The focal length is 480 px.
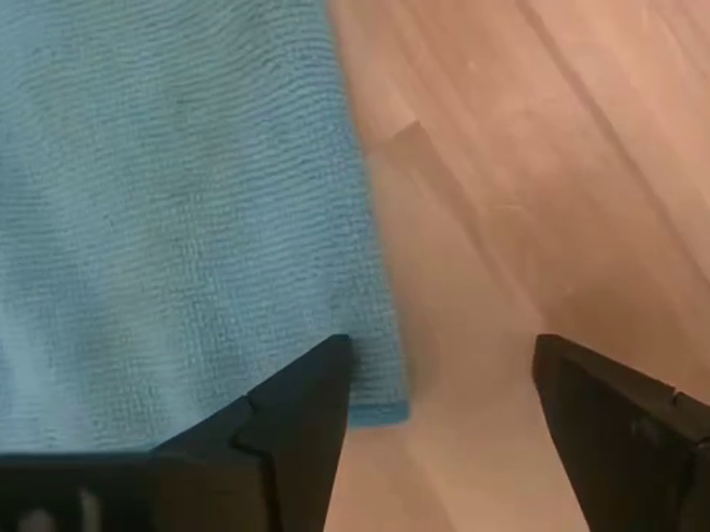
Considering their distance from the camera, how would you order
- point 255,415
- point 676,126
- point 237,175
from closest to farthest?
1. point 255,415
2. point 676,126
3. point 237,175

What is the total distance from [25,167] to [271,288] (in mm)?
75

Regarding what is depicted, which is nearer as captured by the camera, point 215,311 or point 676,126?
point 676,126

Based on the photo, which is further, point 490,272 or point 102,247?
point 102,247

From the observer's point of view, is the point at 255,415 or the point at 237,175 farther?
the point at 237,175

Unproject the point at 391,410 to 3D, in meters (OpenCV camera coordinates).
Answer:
(0.009, 0.034, 0.113)

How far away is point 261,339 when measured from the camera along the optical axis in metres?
0.12

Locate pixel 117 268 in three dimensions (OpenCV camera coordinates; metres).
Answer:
(-0.061, 0.001, 0.129)

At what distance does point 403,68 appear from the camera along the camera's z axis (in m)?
0.11

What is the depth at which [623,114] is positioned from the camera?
0.10m

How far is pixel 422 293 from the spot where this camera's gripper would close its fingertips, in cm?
1.4

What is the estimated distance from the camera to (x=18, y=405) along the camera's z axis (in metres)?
0.14

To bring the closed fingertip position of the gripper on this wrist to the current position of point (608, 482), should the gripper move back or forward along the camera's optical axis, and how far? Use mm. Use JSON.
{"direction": "back", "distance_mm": 34}

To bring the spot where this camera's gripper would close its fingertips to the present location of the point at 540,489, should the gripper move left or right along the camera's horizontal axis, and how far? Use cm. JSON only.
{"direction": "right", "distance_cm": 2.3}

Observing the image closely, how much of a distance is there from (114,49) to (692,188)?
5.65 inches

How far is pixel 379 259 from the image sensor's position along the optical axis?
113 mm

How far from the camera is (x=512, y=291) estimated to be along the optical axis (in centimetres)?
10.8

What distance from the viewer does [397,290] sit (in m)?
0.11

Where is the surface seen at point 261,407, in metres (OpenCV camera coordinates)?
(-0.013, 0.020, 0.071)

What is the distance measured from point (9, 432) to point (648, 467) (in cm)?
15.3

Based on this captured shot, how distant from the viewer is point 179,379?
12.6cm

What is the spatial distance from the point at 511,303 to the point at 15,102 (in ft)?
0.45

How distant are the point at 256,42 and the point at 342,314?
0.07m

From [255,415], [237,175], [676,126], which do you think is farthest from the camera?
[237,175]

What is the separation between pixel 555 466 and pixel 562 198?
6.2 cm

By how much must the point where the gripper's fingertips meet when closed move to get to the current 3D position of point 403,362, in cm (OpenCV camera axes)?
(-0.9, 0.4, 0.6)

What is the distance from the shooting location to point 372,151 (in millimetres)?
114
